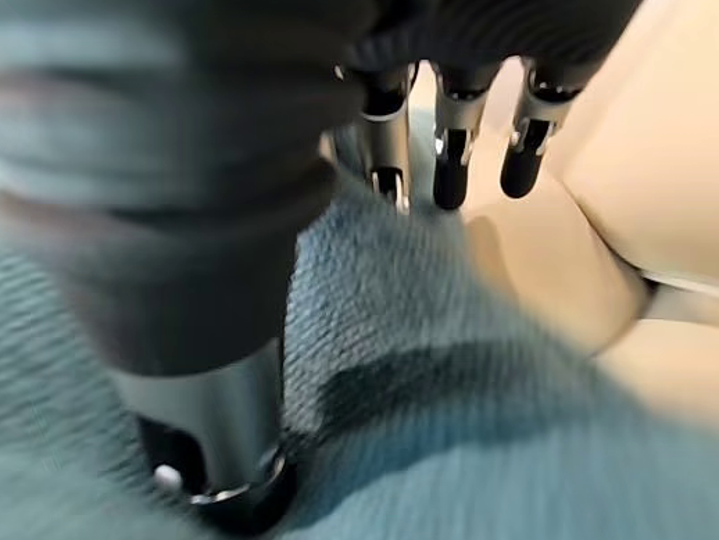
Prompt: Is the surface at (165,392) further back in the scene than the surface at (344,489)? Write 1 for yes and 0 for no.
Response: 0

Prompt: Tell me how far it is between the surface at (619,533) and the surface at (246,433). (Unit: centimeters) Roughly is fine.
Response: 6

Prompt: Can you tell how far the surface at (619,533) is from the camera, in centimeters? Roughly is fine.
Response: 7

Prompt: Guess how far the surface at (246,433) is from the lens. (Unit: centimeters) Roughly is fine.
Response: 8

